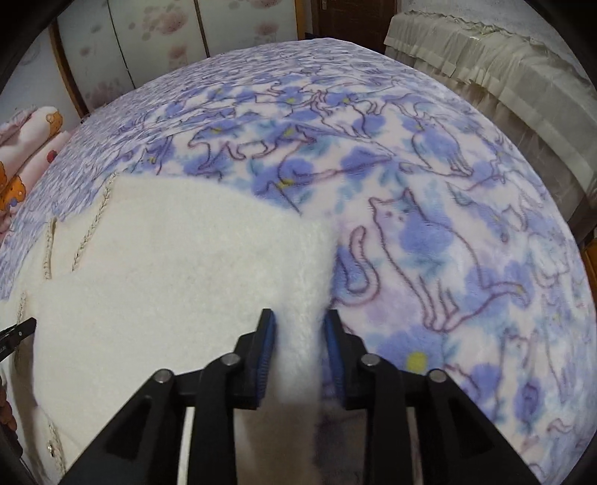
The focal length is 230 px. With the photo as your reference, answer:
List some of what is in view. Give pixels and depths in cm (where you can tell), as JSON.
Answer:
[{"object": "blanket", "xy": [428, 208], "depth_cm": 14.7}, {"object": "cream pleated cover", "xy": [496, 63]}]

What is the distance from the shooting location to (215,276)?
0.131 metres

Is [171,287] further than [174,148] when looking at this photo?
No

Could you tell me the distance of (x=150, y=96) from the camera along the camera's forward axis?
1.732 ft

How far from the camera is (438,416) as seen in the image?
0.150ft

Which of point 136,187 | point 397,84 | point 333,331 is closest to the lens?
point 333,331

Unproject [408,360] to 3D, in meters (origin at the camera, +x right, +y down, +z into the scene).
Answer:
(0.061, 0.057, 0.108)

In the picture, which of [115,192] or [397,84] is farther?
[397,84]

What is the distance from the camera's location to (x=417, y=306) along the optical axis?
12.1 cm

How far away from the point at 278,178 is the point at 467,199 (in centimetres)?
16.5

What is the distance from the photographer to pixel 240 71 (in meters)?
0.434

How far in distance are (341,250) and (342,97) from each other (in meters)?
0.259

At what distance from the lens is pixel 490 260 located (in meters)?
0.125

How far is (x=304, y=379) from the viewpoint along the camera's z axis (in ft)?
0.330

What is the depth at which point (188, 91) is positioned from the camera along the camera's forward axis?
0.399 meters

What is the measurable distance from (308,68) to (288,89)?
0.471 ft

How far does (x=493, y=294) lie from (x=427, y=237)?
0.217ft

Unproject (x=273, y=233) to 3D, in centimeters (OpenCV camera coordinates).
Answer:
(-1.6, -1.5, 14.2)
